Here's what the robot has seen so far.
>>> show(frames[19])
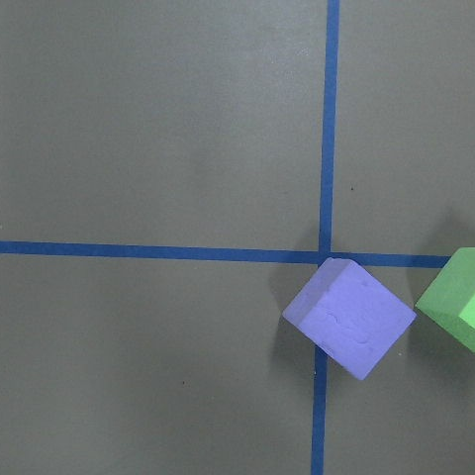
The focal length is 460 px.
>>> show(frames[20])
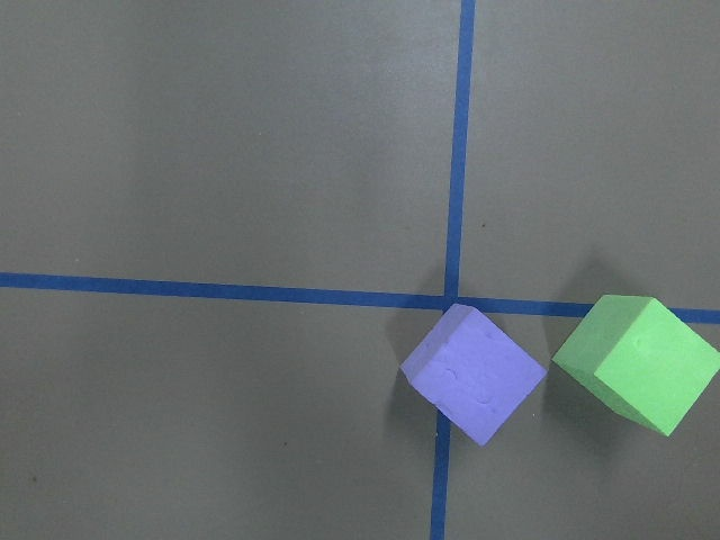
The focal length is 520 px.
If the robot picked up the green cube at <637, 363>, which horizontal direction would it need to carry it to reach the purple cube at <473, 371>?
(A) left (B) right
(A) left
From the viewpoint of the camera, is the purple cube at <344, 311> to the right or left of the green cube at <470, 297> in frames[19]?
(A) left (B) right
(A) left
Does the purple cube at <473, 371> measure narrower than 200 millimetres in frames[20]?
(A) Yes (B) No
(A) Yes
